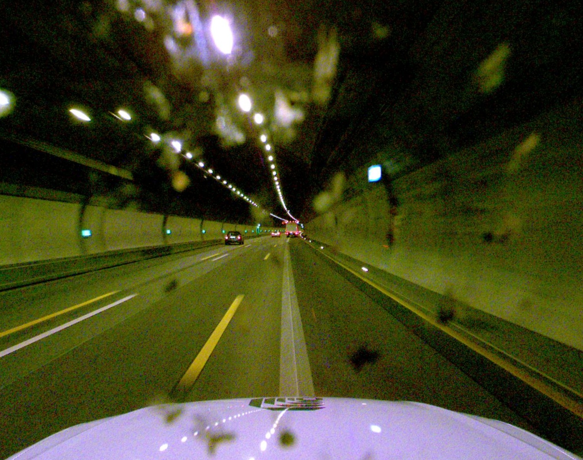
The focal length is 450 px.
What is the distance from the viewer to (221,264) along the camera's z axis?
1988 centimetres

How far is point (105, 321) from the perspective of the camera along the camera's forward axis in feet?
25.2

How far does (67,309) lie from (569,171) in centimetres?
876

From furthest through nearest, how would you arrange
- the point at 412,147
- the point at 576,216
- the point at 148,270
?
the point at 148,270 > the point at 412,147 > the point at 576,216

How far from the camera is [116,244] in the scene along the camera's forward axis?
33245mm

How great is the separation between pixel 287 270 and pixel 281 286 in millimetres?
4923

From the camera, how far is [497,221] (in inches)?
314

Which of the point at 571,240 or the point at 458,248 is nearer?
the point at 571,240

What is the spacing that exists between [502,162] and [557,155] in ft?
4.92

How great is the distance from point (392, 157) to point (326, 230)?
3304cm

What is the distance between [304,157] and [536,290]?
2229 cm

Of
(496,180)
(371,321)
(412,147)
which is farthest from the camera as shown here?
(412,147)

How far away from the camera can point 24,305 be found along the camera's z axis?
9313mm

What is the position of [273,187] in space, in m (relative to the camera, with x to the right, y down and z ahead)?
(-2.74, -6.28, 67.14)

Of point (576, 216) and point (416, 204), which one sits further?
point (416, 204)

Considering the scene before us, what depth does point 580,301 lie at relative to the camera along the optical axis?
18.0 feet

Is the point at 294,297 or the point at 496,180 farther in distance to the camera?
the point at 294,297

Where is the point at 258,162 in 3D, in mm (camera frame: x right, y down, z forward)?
(-3244, -6512, 43874)

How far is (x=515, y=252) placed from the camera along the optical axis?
7.27 m

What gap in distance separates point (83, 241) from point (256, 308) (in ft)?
70.4

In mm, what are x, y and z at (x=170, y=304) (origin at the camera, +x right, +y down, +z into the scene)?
(-2499, 1519, 9273)

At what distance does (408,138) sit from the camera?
11.7 m

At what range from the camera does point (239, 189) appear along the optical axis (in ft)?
221
